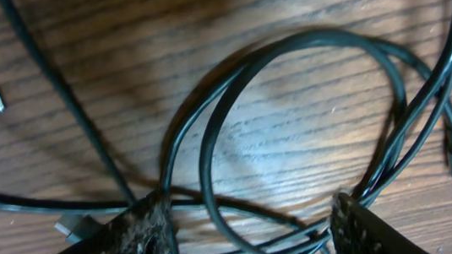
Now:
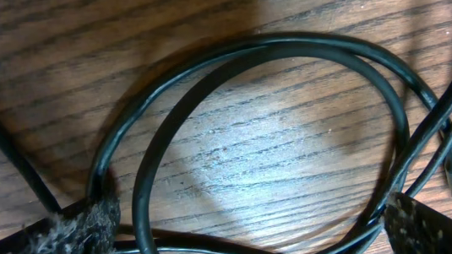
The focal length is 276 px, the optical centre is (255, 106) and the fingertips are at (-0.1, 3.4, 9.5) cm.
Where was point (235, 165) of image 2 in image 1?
[253, 137]
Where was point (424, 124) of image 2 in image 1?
[412, 105]
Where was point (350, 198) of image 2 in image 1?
[348, 171]
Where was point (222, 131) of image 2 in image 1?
[245, 107]
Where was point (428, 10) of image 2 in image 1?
[416, 11]
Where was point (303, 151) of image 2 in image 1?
[310, 127]
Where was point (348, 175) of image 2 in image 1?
[347, 149]
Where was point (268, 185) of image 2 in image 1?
[279, 156]
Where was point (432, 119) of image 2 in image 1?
[417, 101]
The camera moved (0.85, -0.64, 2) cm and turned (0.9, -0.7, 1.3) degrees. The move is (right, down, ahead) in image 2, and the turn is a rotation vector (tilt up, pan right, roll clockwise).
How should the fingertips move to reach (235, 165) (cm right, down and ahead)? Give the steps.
Same point in image 1: (253, 137)
Lens distortion: small
Without the rotation = (253, 137) rotated by (-0.9, 0.7, -1.3) degrees = (257, 141)
Disparity in y = 141 − 165 = -24 px
Pixels from centre = 141 − 106 = 35 px
Depth = (focal length × move down − pixels from centre × move ahead) ÷ disparity = (276 × (-0.64) − 35 × 2) ÷ (-24) = (-176.64 − 70) ÷ (-24) = -246.64 ÷ (-24) = 10.3 cm
Right of the camera = (x − centre x) × depth ÷ focal length = (235 − 255) × 10.3 ÷ 276 = -0.7 cm
Down from the camera = (y − centre y) × depth ÷ focal length = (165 − 106) × 10.3 ÷ 276 = 2.2 cm
From the fingertips = (right, down, depth) − fingertips = (-0.7, 2.2, 10.3) − (-0.1, 3.4, 9.5) = (-0.6, -1.2, 0.8) cm
Between the fingers? maybe
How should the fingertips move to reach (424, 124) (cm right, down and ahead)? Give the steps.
Same point in image 1: (412, 105)
Lens distortion: small
Without the rotation = (412, 105) rotated by (-0.9, 0.7, -1.3) degrees = (416, 106)
Disparity in y = 106 − 124 = -18 px
Pixels from centre = 106 − 106 = 0 px
Depth = (focal length × move down − pixels from centre × move ahead) ÷ disparity = (276 × (-0.64) − 0 × 2) ÷ (-18) = (-176.64 − 0) ÷ (-18) = -176.64 ÷ (-18) = 9.8 cm
Right of the camera = (x − centre x) × depth ÷ focal length = (424 − 255) × 9.8 ÷ 276 = 6.0 cm
Down from the camera = (y − centre y) × depth ÷ focal length = (124 − 106) × 9.8 ÷ 276 = 0.6 cm
From the fingertips = (right, down, depth) − fingertips = (6.0, 0.6, 9.8) − (-0.1, 3.4, 9.5) = (6.1, -2.8, 0.3) cm
Between the fingers? no
